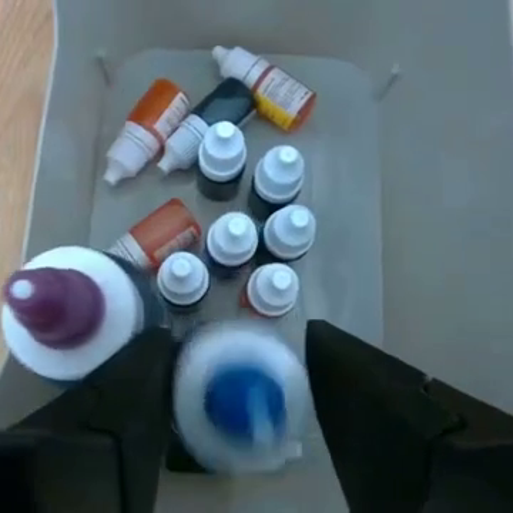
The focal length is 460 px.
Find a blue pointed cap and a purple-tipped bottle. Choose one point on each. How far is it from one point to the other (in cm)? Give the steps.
Blue pointed cap: at (245, 396), depth: about 9.1 cm
Purple-tipped bottle: at (53, 297), depth: about 8.8 cm
Gap in the image plane: about 4.2 cm
Depth gap = 9.1 - 8.8 = 0.3 cm
Straight-line distance = sqrt(gap in the image plane^2 + depth gap^2) = sqrt(4.2^2 + 0.3^2) = 4.2 cm
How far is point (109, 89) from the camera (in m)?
0.204
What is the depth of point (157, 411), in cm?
7.9
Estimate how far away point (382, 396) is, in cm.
7.1
